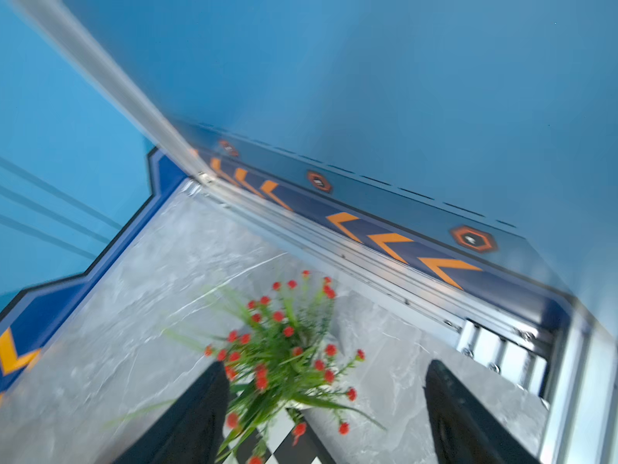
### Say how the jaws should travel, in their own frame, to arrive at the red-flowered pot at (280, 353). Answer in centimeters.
left 4.1; down 10.6; forward 9.5

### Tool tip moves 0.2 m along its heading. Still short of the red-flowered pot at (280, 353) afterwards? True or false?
False

